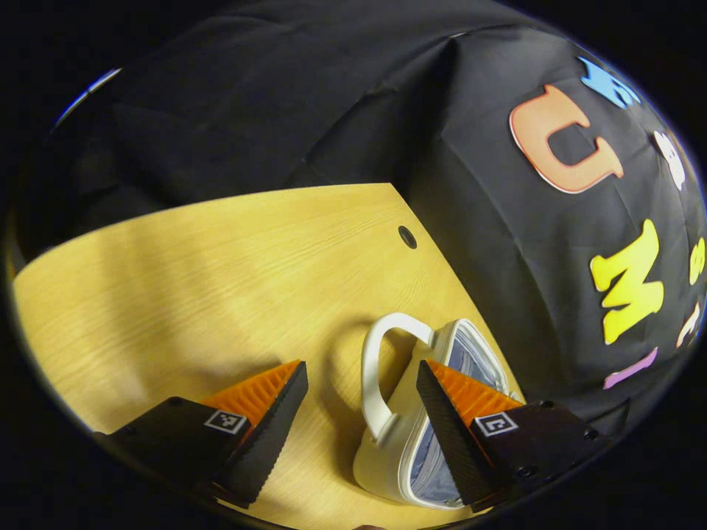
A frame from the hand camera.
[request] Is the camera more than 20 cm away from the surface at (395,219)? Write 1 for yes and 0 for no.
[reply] 1
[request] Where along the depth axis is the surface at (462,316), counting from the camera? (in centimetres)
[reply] Roughly 42.3 cm.
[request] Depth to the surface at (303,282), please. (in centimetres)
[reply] Depth: 19.0 cm.
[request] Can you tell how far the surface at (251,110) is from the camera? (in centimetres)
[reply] Depth: 33.6 cm.
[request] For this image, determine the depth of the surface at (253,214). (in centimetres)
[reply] Estimated at 18.7 cm.
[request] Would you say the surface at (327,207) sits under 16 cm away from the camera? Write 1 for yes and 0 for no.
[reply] 0
